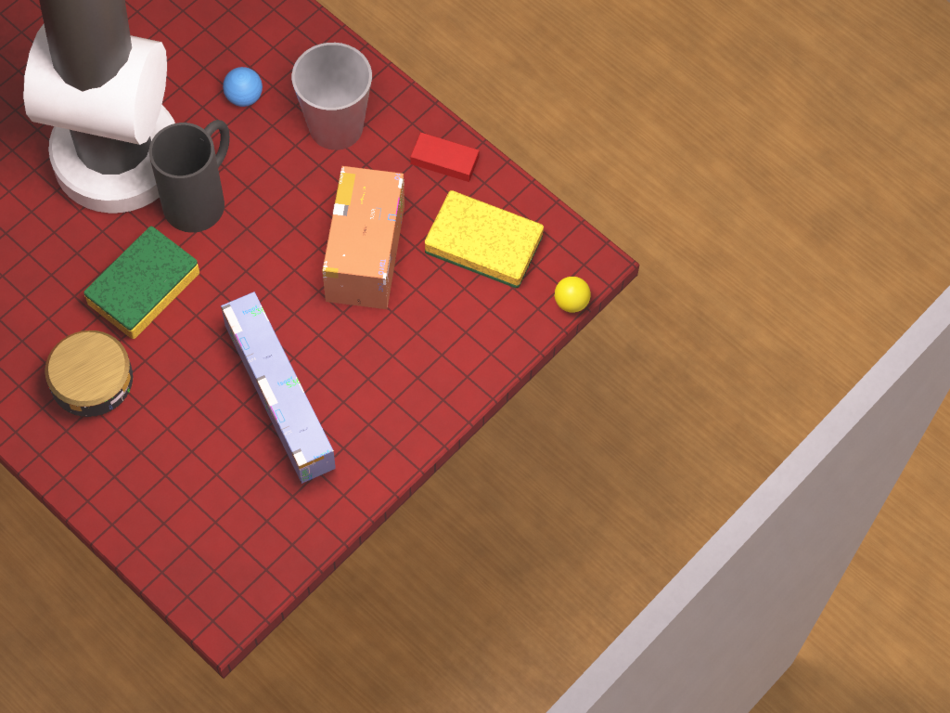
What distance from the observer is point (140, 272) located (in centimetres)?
206.3

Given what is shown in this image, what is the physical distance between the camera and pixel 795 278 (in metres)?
2.894

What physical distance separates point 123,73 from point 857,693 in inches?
51.38

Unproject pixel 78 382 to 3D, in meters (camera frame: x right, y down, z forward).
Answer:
(-0.399, 0.026, 2.001)

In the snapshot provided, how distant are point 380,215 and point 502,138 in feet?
3.165

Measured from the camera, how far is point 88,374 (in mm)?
2005

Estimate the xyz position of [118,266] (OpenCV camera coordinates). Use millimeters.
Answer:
(-371, -93, 2066)

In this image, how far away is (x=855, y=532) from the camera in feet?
6.816

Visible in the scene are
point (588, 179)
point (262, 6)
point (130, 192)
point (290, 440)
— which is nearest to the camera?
point (290, 440)

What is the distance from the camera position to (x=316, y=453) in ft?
6.427

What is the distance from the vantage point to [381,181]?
206.5 cm

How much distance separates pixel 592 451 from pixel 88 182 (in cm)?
93.7

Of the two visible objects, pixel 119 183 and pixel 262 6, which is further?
pixel 262 6

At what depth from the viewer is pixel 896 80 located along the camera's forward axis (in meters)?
3.043

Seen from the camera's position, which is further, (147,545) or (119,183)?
(119,183)

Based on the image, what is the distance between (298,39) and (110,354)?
0.444 meters

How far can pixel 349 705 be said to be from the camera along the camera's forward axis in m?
2.611
